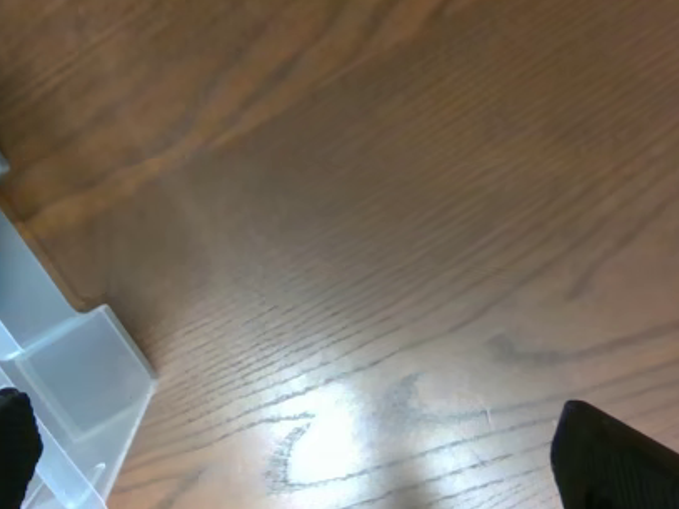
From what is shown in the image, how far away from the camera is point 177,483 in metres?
0.365

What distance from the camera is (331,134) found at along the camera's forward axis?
31.0 centimetres

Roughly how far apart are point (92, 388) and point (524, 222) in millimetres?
261

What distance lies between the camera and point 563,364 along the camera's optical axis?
13.51 inches

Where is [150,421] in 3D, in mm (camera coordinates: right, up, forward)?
(-126, -112, 353)

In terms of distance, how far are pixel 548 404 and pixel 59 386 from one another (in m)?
0.284

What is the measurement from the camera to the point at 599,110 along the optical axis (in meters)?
0.308

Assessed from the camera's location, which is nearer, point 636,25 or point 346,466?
point 636,25

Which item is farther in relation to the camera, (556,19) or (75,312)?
(75,312)

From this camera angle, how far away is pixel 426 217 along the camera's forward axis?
321 mm

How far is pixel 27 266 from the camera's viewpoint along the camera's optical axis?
31.9 centimetres

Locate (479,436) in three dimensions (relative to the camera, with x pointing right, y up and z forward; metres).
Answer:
(0.088, -0.115, 0.355)

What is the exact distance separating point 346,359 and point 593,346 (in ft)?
0.485

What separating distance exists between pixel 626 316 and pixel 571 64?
15.0cm

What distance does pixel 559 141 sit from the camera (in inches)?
12.28

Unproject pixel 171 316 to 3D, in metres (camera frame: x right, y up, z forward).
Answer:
(-0.107, -0.039, 0.336)

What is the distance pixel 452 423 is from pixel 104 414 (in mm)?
211

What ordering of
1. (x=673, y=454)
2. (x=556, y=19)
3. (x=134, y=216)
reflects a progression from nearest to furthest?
(x=673, y=454) → (x=556, y=19) → (x=134, y=216)

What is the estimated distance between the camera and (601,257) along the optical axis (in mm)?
327

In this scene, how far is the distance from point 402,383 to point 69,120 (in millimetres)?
259

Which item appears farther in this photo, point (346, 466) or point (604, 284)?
point (346, 466)

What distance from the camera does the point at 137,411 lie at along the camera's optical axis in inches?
12.66

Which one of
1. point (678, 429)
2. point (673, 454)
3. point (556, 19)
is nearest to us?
point (673, 454)
